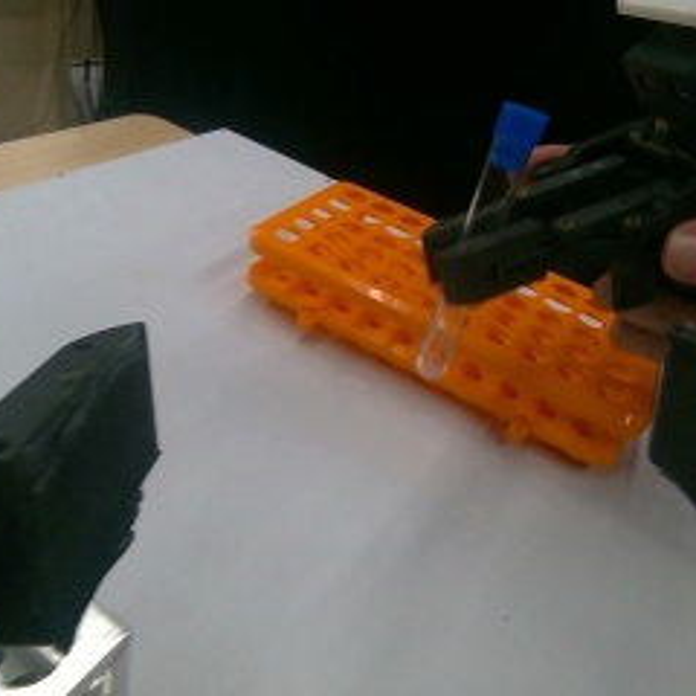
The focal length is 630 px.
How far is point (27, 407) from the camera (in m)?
0.07
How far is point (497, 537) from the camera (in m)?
0.29
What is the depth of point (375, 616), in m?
0.25
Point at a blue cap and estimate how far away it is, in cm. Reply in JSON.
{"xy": [520, 123], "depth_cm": 20.8}
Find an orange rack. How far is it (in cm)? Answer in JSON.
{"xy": [540, 369], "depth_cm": 32.3}
